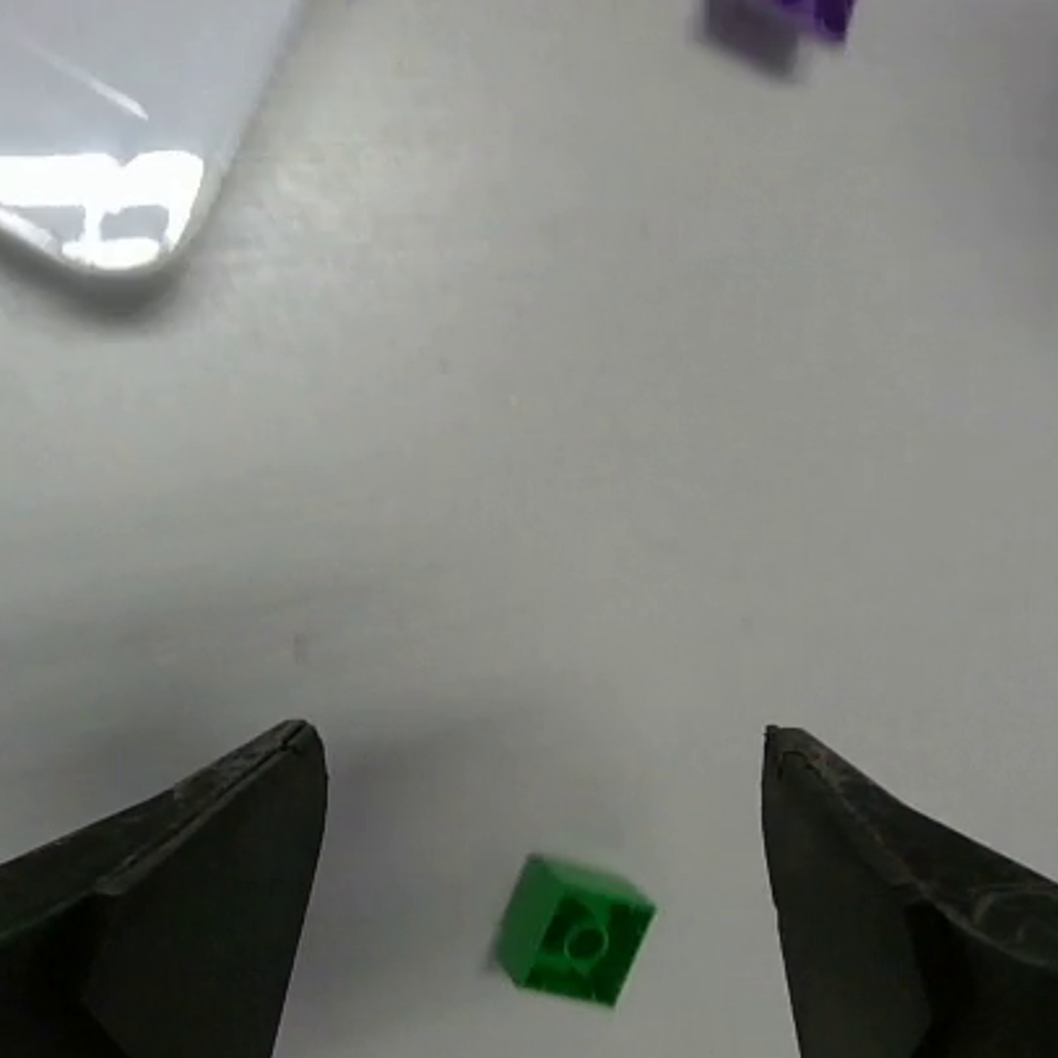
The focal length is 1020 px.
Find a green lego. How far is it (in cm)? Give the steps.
Position in the image: (575, 924)
Endpoints: (509, 911), (634, 953)
Apparent size = √((634 - 509)² + (953 - 911)²) = 132 px
Real size ≈ 3.7 cm
Distance from the camera = focal length · real size / apparent size = 1020 · 3.7 / 132 = 28.6 cm
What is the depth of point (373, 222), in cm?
24.0
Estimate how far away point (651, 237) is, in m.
0.267
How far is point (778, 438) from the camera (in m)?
0.294
